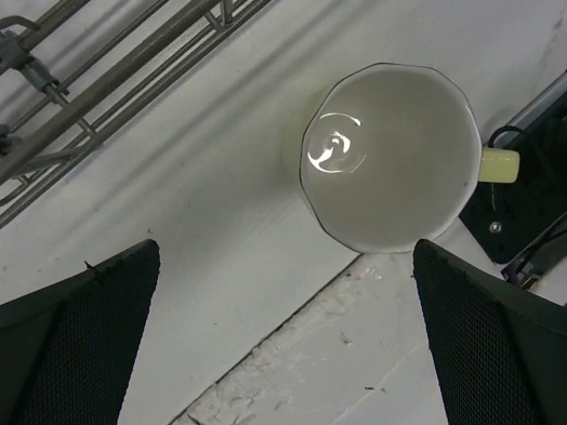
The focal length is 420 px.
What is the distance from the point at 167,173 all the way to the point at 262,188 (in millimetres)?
63

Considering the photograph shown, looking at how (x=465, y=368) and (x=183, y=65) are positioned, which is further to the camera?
(x=183, y=65)

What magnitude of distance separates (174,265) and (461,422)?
226mm

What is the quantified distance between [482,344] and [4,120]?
0.927ft

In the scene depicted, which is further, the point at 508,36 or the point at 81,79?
the point at 508,36

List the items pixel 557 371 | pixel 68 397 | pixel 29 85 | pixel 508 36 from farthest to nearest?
pixel 508 36 > pixel 29 85 > pixel 68 397 > pixel 557 371

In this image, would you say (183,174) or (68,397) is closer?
(68,397)

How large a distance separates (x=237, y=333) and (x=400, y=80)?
0.711 ft

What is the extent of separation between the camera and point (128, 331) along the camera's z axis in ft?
0.418

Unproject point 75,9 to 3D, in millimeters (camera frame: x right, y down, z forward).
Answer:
(-122, -119, 247)

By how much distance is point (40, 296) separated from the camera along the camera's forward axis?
10.0 centimetres

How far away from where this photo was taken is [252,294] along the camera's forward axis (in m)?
0.308

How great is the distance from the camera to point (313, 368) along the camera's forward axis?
1.064 ft

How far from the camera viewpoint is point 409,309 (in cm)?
32.5

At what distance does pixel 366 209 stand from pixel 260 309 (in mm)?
138

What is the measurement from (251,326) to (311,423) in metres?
0.099

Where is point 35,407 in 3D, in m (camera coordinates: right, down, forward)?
(-0.049, 0.038, 0.085)

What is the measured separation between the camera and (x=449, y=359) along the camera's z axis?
0.364 ft

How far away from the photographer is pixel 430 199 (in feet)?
0.653

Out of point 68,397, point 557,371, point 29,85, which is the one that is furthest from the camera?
point 29,85

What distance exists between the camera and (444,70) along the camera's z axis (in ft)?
0.937

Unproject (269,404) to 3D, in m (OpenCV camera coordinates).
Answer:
(-0.010, 0.148, 0.328)

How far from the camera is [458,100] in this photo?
6.92 inches
